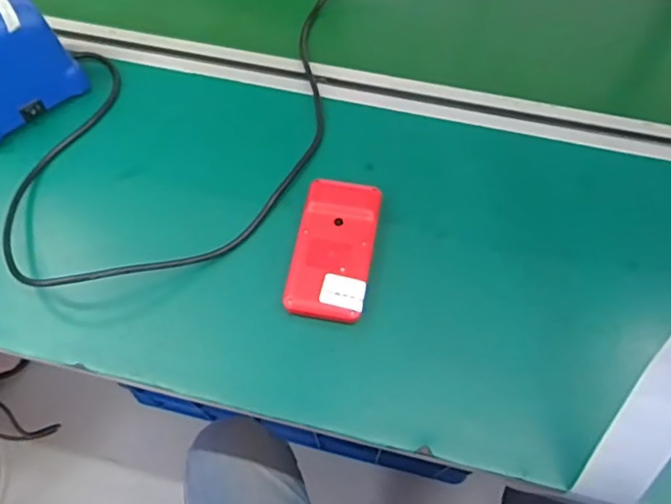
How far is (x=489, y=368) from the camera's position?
0.47 m

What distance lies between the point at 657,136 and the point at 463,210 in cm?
20.9

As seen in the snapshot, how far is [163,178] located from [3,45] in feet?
0.54

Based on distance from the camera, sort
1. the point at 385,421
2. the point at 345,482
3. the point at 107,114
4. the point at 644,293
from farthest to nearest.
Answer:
the point at 345,482, the point at 107,114, the point at 644,293, the point at 385,421

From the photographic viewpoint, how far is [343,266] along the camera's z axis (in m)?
0.48

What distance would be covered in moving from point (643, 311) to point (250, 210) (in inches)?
13.35

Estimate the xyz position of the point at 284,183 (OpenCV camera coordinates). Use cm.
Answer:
(-4.6, -6.2, 53.0)

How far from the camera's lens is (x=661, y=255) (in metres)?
0.49

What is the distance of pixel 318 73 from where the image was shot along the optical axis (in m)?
0.58

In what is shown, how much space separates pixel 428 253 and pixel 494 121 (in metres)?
0.15

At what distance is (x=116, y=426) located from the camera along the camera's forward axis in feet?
3.69

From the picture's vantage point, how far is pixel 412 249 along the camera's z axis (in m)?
0.50

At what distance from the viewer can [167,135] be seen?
556 mm

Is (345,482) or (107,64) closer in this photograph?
(107,64)

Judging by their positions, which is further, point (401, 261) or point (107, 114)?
point (107, 114)

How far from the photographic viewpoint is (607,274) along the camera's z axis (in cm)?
49.5

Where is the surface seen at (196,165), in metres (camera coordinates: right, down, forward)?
(-0.128, -0.079, 0.542)

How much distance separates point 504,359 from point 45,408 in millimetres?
965

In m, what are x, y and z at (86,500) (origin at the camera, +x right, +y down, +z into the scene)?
(-0.463, 0.461, 1.098)

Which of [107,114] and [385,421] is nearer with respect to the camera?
[385,421]

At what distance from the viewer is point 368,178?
20.80 inches

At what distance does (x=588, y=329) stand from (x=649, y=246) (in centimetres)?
8.7

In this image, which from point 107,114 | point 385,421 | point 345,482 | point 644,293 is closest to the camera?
point 385,421
